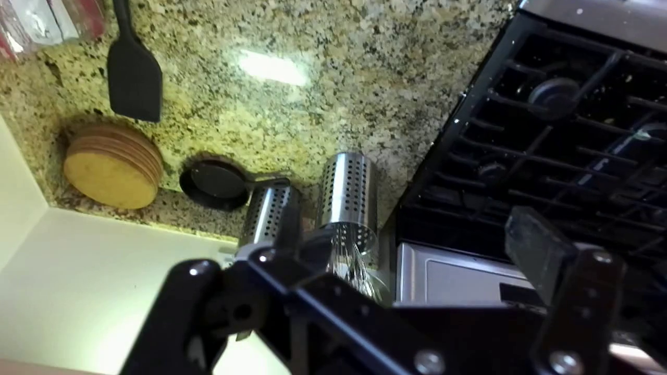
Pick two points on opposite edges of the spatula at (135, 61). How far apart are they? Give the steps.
Real span ≈ 8.9 cm
Opposite edges: (107, 61), (156, 61)
Span in the image = 156 - 107 = 49 px
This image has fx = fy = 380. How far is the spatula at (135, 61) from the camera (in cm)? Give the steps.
Distance = focal length * real span / span in the image = 380 * 8.9 / 49 = 69.0 cm
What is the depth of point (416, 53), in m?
0.630
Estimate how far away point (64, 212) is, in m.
0.862
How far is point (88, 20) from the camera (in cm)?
59.1
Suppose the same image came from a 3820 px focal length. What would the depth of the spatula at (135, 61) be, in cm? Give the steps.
Distance = focal length * real span / span in the image = 3820 * 8.9 / 49 = 693.8 cm
